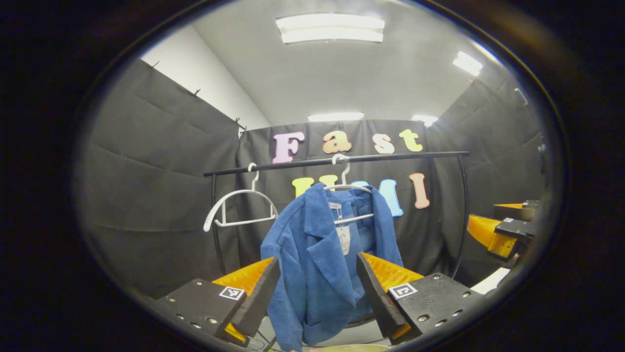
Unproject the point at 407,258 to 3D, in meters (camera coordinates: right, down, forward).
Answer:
(0.605, 0.576, 0.733)

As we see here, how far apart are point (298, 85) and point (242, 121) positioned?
147.3cm

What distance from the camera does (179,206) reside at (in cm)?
67.5

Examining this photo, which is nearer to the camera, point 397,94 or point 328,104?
point 397,94

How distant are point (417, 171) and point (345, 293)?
1.034 metres

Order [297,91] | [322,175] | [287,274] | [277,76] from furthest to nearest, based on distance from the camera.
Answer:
[297,91], [277,76], [322,175], [287,274]

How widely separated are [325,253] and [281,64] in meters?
2.779

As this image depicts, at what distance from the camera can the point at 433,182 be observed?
0.870m

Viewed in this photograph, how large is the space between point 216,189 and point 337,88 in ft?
8.584

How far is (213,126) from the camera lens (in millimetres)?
1116

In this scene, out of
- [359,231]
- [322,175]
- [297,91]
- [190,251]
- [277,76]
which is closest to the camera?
[359,231]

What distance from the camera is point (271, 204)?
1.895ft

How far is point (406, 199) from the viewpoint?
0.890m

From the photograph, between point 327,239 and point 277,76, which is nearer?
point 327,239

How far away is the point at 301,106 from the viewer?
9.729ft

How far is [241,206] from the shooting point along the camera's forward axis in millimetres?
1115

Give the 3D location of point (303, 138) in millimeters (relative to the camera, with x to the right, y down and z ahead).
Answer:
(-80, -406, 1356)

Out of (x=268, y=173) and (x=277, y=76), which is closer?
(x=268, y=173)

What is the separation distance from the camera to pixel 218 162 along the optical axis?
3.691 feet

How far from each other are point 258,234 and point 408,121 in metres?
1.633

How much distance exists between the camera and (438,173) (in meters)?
0.867

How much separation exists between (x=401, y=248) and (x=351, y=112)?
3030mm

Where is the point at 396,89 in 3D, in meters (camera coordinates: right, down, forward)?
(1.483, -1.769, 2.022)
